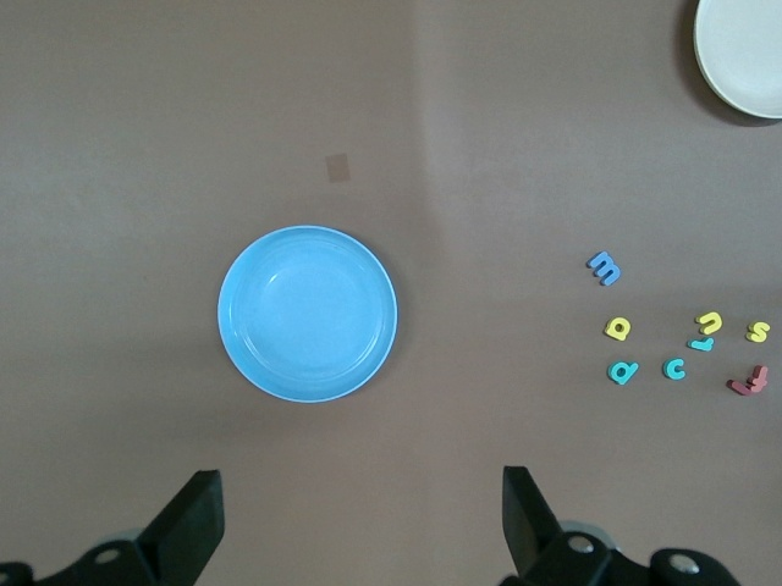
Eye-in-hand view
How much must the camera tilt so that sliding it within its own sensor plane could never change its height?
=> 5 degrees
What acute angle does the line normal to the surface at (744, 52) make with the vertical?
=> 0 degrees
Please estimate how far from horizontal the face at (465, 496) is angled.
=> 0 degrees
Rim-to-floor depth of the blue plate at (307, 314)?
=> 0.019 m
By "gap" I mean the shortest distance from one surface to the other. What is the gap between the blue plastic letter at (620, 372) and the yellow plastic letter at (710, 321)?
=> 0.084 m
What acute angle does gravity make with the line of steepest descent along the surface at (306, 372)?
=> 77 degrees
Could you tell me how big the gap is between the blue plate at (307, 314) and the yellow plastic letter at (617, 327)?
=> 0.247 m
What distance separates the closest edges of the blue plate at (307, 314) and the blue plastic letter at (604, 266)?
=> 0.227 m
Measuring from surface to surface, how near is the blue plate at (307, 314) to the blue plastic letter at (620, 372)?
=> 0.258 m
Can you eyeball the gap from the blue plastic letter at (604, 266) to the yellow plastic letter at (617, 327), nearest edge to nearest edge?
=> 0.041 m
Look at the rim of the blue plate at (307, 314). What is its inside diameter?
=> 0.187 m
